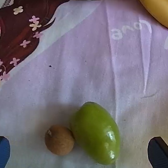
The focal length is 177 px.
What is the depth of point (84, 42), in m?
0.18
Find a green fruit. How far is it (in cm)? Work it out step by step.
Pixel: (96, 133)
Edge pixels: (82, 148), (114, 119)
Size in the image = √((114 - 82)² + (148 - 119)²) = 43 px
Physical size ≈ 3.4 cm
Depth = focal length · physical size / size in the image = 177 · 3.4 / 43 = 14.0 cm
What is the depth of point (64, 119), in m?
0.16
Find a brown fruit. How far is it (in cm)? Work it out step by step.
Pixel: (59, 140)
Edge pixels: (45, 135), (74, 145)
Size in the image = √((74 - 45)² + (145 - 135)²) = 31 px
Physical size ≈ 2.5 cm
Depth = focal length · physical size / size in the image = 177 · 2.5 / 31 = 14.3 cm
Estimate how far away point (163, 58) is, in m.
0.18
